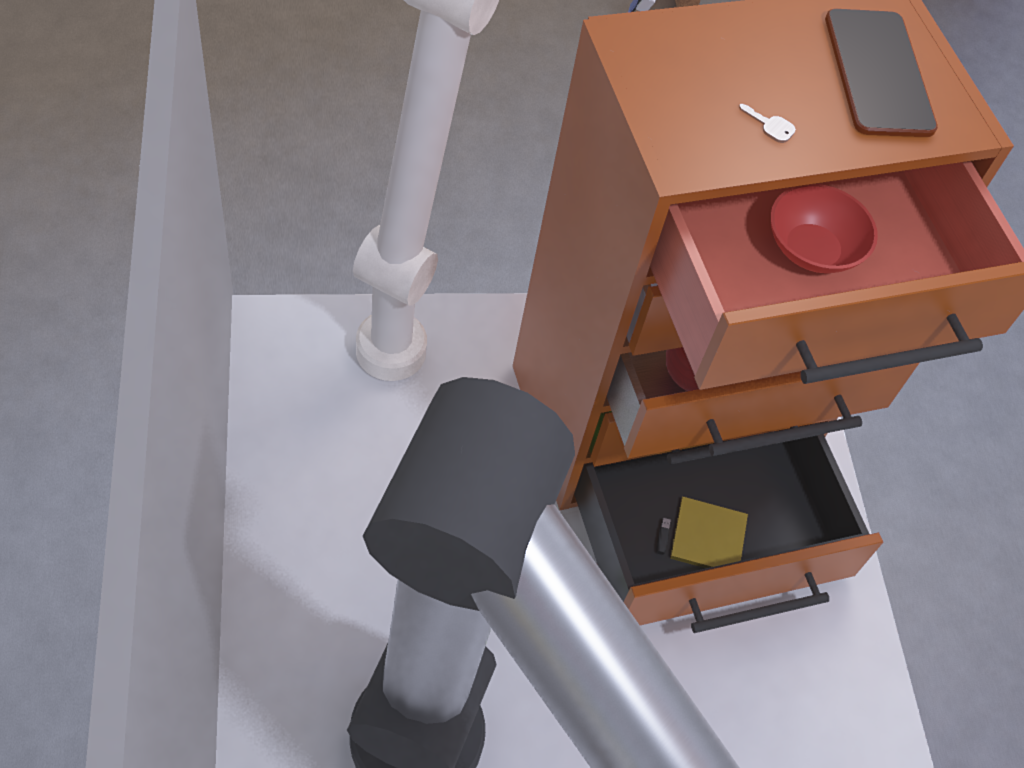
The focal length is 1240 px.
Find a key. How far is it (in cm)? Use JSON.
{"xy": [772, 125], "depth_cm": 100.8}
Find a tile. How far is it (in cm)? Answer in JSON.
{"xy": [708, 534], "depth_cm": 138.6}
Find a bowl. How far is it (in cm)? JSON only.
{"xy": [823, 228], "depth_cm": 109.0}
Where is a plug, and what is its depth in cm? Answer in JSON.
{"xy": [663, 537], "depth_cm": 137.5}
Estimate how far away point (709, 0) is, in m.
2.933
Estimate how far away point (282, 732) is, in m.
1.239
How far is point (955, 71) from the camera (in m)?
1.072
